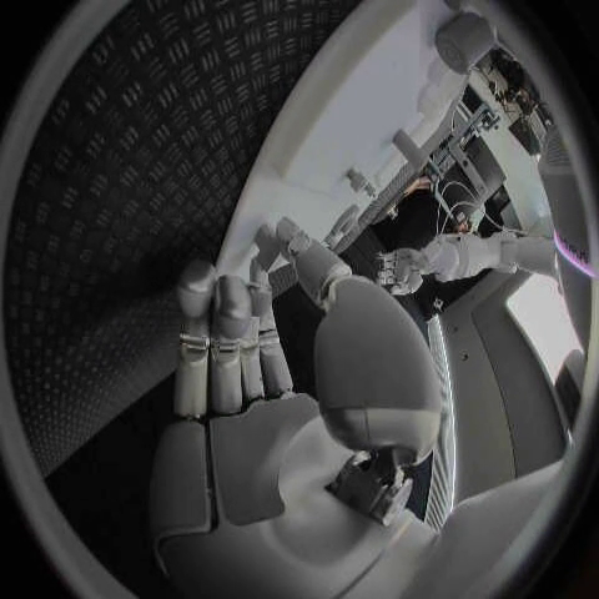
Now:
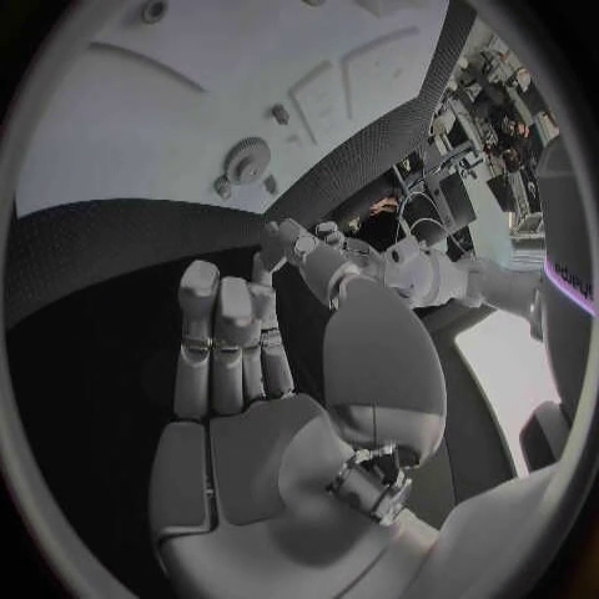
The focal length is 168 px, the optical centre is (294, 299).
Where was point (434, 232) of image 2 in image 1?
[470, 207]
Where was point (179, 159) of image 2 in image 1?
[314, 234]
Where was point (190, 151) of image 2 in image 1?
[321, 228]
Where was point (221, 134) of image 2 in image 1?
[338, 212]
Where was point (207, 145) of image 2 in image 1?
[330, 220]
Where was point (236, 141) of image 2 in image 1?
[342, 211]
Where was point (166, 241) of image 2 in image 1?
[282, 283]
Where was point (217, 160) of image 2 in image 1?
[330, 225]
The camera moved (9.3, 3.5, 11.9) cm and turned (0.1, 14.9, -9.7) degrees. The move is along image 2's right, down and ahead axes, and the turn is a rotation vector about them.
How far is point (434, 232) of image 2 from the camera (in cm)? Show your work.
In image 1: (470, 207)
Lens distortion: too large to triangulate
Depth by eye ≈ 93.9 cm
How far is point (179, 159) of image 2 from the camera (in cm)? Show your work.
In image 1: (314, 234)
Lens distortion: too large to triangulate
Depth by eye ≈ 12.1 cm
